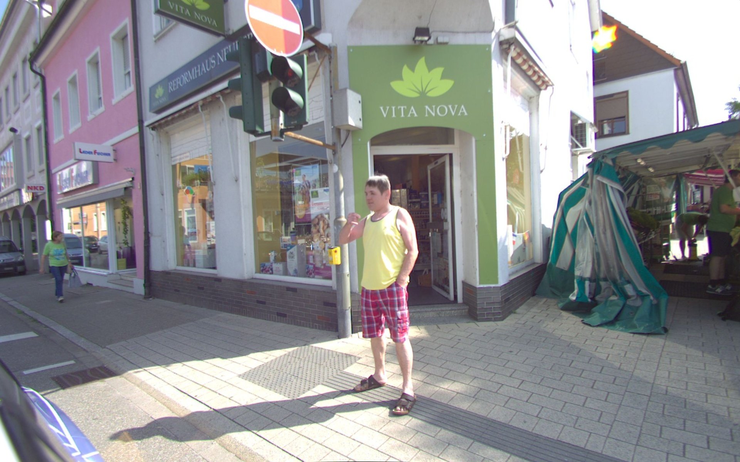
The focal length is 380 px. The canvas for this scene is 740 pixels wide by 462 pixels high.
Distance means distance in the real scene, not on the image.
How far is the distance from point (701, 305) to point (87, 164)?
1384 cm

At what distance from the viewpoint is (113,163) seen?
988 cm

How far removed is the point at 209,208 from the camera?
7830mm

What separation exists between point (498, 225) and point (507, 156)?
90 centimetres

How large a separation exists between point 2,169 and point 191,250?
68.5ft

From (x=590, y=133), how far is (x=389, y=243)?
8442mm

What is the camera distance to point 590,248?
5646mm

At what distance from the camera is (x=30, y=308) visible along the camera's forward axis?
339 inches

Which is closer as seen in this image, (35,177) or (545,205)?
(545,205)

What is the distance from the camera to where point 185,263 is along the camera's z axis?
8115 millimetres

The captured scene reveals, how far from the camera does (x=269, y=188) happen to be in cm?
656

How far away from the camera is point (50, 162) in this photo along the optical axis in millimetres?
14216

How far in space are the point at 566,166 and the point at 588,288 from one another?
4.53m

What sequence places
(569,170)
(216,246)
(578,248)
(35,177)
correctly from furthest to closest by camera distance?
(35,177) > (569,170) > (216,246) > (578,248)

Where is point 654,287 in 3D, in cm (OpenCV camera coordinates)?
(335, 65, 444)

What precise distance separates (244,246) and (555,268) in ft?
17.1

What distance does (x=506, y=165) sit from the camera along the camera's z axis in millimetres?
5002

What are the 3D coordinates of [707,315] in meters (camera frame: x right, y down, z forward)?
(4.23, 1.03, 4.74)

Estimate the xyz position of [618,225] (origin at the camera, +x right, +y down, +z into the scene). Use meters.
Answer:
(3.12, -0.05, 4.73)

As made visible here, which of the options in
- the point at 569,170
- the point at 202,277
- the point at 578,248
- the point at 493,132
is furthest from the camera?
the point at 569,170

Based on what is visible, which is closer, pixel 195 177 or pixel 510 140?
pixel 510 140

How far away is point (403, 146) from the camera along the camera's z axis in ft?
16.9
